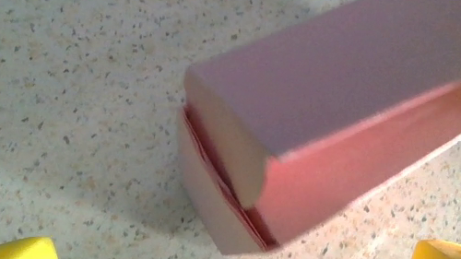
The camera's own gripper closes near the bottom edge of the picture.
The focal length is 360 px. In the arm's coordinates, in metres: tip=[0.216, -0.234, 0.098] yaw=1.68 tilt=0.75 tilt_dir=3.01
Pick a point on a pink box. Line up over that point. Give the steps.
Pink box: at (302, 121)
Spot straight below the gripper: (195, 238)
Gap right in the picture: about 0.007 m
Gap up in the picture: about 0.028 m
Picture right, in the arm's axes = (cos(yaw), sin(yaw)) = (cos(1.68), sin(1.68)) = (-0.109, 0.994)
Picture up, in the arm's axes = (-sin(yaw), cos(yaw)) = (-0.994, -0.109)
Move = gap right * picture right + gap up * picture up = 0.007 * (-0.109, 0.994) + 0.028 * (-0.994, -0.109) = (-0.029, 0.004) m
New position = tip + move = (0.216, -0.234) + (-0.029, 0.004) = (0.187, -0.230) m
Length of the move = sqrt((-0.029)^2 + 0.004^2) = 0.029 m
Lined up already (within 0.02 m)? 0.029 >= 0.02, so no
